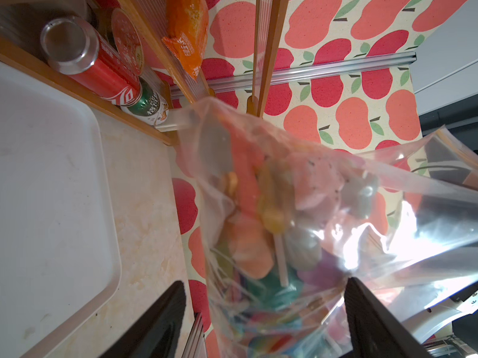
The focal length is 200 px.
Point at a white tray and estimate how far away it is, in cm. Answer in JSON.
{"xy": [50, 265], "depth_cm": 22.1}
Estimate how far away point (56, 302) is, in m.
0.221
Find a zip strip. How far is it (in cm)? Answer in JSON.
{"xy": [366, 64], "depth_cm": 75.3}
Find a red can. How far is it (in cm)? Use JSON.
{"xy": [80, 55], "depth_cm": 22.7}
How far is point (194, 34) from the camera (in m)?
0.276
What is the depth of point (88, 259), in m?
0.271
